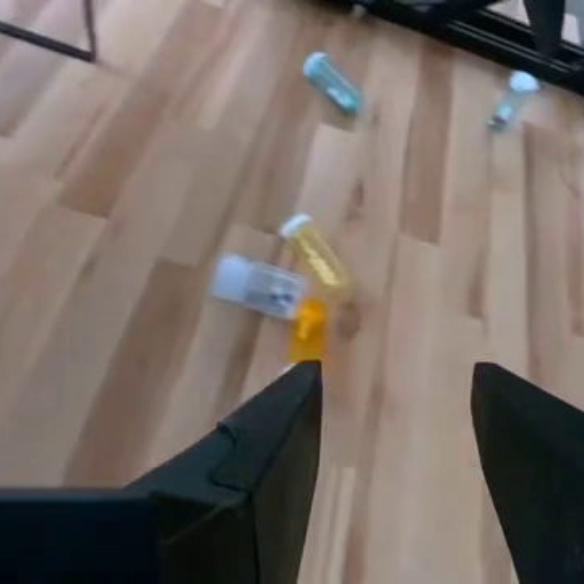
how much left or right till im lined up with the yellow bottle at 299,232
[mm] Left by 58 millimetres.
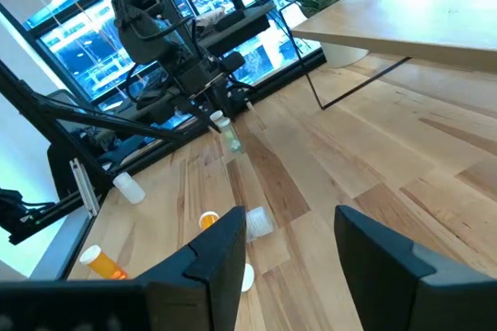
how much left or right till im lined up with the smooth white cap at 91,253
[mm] Left by 239 millimetres.
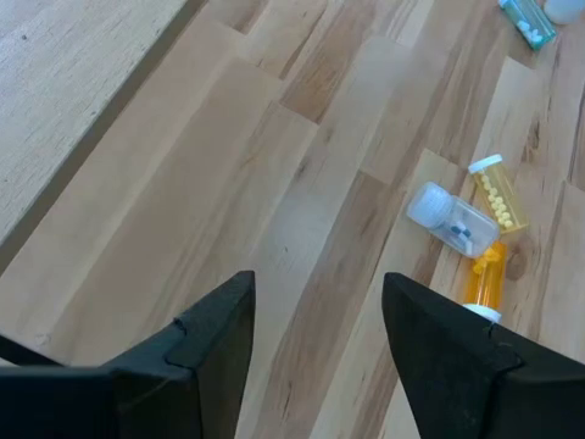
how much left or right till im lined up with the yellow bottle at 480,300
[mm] Right by 131 millimetres.
